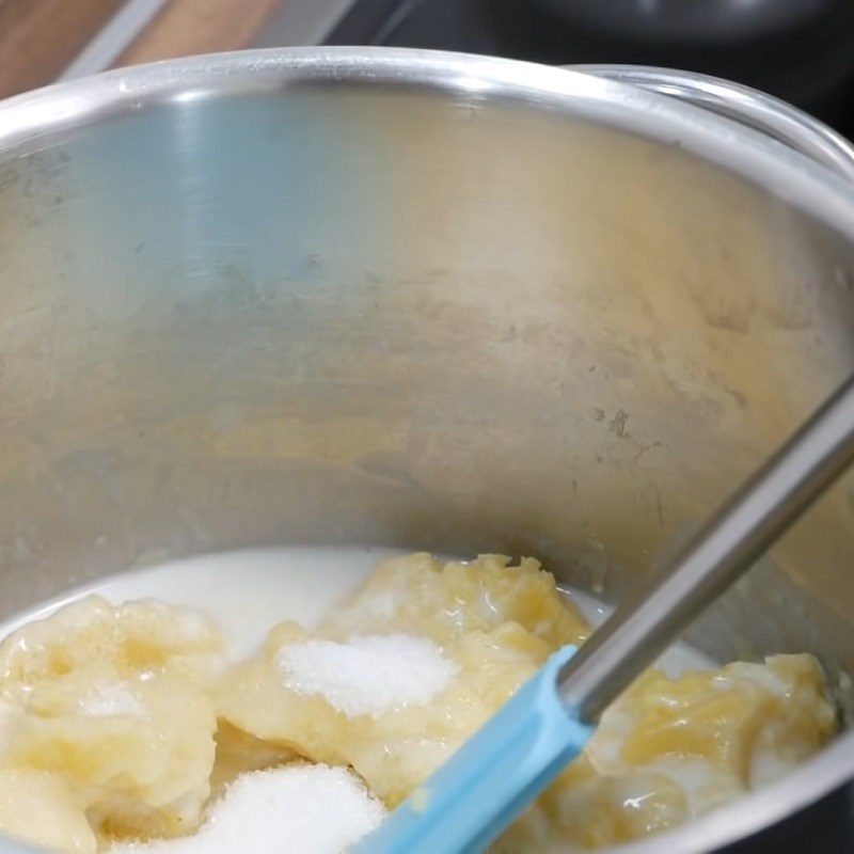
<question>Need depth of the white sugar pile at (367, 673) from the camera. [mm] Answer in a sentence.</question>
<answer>Looking through the camera, the white sugar pile at (367, 673) is about 417 mm away.</answer>
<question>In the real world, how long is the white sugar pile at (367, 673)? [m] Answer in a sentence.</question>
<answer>At its longest, the white sugar pile at (367, 673) measures roughly 0.037 m.</answer>
